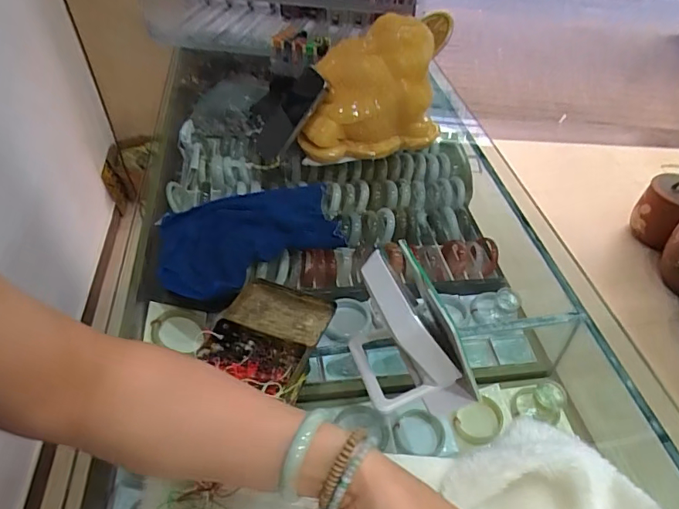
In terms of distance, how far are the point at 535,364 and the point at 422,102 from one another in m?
0.44

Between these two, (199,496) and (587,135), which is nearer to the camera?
(199,496)

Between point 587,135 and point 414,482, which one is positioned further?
point 587,135

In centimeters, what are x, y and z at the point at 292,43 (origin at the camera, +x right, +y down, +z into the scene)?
(-9.0, -41.0, 94.4)

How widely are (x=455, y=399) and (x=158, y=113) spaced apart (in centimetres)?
159.4

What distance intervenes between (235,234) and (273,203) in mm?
80

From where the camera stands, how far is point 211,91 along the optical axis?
1.06m

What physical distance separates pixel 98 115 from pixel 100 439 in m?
1.79

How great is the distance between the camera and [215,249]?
2.094 ft

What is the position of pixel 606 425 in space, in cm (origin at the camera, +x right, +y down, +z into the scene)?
(34.7, 22.2, 60.7)

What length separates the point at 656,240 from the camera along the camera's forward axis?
1792 mm

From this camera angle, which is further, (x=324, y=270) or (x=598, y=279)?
(x=598, y=279)

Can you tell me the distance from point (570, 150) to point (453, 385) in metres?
2.35

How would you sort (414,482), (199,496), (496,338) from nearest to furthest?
(414,482) → (199,496) → (496,338)

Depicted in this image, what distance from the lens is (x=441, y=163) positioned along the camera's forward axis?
920 mm

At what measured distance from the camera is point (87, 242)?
1673mm

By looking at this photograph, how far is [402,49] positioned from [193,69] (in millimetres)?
584

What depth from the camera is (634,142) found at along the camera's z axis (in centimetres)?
238.0

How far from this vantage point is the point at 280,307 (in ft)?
1.83

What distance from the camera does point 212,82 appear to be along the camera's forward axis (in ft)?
3.60

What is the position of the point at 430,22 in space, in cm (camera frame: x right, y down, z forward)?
(14.4, -36.5, 75.4)

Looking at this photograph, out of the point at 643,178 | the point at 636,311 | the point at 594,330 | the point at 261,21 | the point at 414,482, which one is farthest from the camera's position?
the point at 643,178

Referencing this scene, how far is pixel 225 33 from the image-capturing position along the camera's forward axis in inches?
49.80
